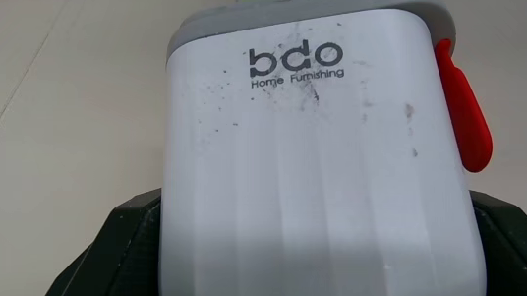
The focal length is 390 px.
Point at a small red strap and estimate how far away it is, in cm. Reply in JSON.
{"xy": [471, 128], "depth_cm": 8.8}
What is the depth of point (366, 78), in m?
0.074
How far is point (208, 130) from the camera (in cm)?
7.6
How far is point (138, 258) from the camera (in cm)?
6.8
